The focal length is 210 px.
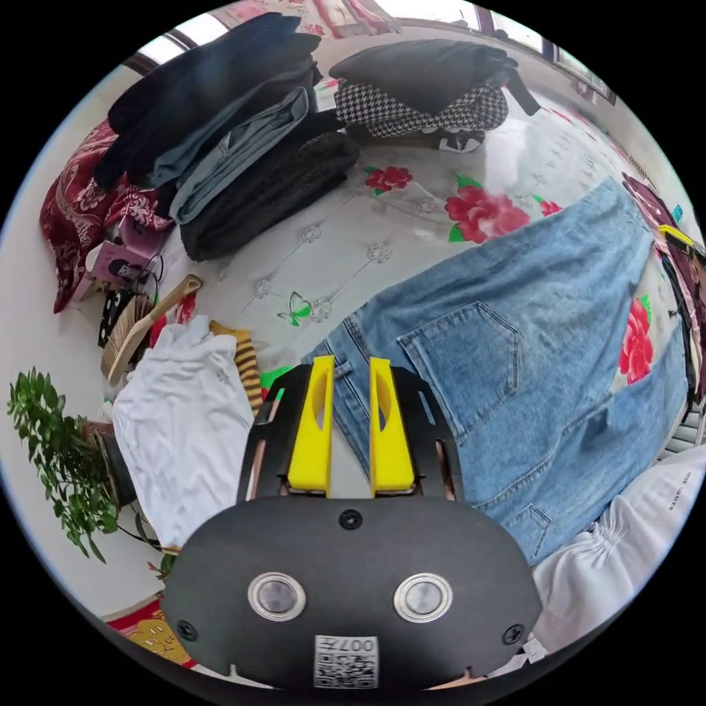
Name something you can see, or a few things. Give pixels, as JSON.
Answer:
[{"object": "hand brush", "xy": [140, 332]}, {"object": "leafy potted plant", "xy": [56, 448]}]

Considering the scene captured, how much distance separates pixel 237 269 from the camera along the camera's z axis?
332 millimetres

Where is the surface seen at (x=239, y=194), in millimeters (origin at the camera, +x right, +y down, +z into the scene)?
(-205, -285, 256)

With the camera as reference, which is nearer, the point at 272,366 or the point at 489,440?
the point at 489,440

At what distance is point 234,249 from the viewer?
34.0 centimetres

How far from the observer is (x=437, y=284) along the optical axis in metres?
0.25

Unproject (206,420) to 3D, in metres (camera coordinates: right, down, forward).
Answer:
(-0.204, 0.083, 0.229)

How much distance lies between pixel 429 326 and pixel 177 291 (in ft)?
1.62

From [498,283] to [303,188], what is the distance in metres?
0.35

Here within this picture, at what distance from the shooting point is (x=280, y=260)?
0.31 meters

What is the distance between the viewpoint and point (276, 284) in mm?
306

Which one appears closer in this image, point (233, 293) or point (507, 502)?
point (507, 502)

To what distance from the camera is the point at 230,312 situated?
0.33 meters

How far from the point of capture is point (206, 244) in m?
0.29

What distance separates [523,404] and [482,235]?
0.25 meters

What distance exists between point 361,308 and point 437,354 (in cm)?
11.6

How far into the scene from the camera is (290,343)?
0.29 metres

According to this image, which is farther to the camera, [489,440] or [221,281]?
[221,281]
